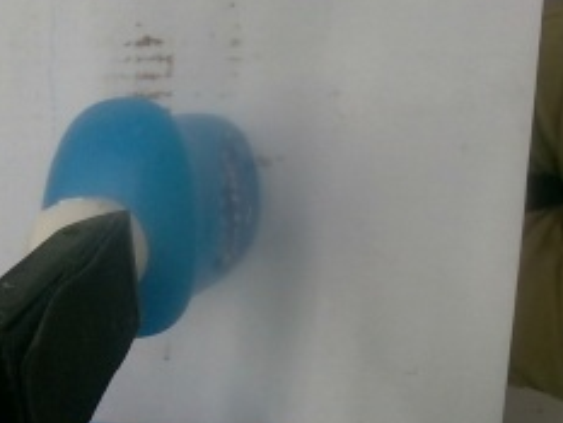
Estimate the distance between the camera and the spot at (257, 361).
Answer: 346 millimetres.
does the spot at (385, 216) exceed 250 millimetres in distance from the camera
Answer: Yes.
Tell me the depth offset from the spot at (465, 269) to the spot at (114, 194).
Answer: -165 millimetres.
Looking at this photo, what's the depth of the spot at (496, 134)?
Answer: 316 millimetres.
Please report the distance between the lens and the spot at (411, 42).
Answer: 314 millimetres.
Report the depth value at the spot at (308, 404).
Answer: 346 millimetres.
